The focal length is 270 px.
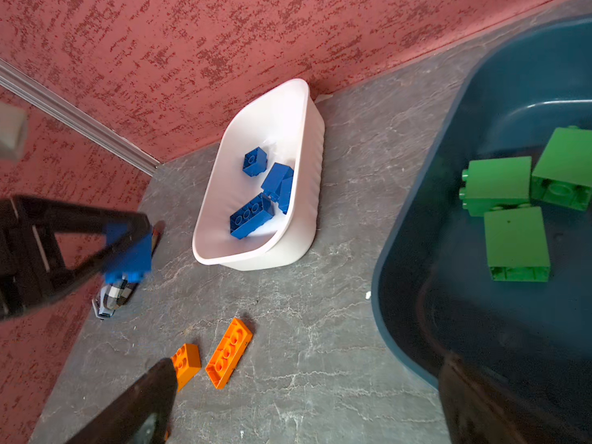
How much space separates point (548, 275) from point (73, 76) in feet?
2.587

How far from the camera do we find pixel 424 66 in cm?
33.1

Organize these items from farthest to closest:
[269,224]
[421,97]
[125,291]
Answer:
[125,291] → [269,224] → [421,97]

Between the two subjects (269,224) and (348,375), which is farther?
(269,224)

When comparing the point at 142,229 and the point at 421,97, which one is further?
the point at 421,97

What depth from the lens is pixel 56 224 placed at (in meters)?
0.191

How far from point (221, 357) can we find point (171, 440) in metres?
0.110

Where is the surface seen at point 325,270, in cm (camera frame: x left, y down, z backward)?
(-3.3, 4.9, -29.7)

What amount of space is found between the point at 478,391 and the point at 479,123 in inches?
8.83

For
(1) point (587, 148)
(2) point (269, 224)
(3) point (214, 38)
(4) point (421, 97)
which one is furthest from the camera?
(3) point (214, 38)

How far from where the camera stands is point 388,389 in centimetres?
21.5

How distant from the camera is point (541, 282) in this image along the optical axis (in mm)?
182

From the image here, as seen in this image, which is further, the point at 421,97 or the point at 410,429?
the point at 421,97

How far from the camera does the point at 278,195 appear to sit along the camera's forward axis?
1.150 ft

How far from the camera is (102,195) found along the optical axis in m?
0.718

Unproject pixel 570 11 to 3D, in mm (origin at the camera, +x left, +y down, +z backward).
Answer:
(-259, -185, -247)

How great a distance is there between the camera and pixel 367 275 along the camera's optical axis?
0.870ft

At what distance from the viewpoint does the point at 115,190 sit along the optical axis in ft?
2.433

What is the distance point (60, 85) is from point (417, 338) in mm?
802

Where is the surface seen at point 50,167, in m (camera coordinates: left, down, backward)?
(0.559, -0.117, -0.640)

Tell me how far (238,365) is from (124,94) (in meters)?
0.562

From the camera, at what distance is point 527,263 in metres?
0.165

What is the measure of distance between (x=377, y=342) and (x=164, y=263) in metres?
0.423
